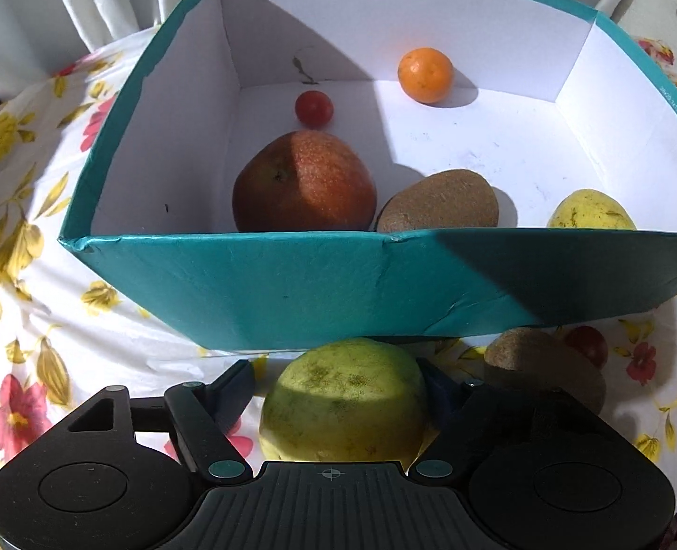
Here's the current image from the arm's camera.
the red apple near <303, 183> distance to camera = 0.141 m
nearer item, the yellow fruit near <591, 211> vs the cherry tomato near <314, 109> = the yellow fruit
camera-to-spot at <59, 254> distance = 0.189 m
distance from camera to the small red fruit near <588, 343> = 0.145 m
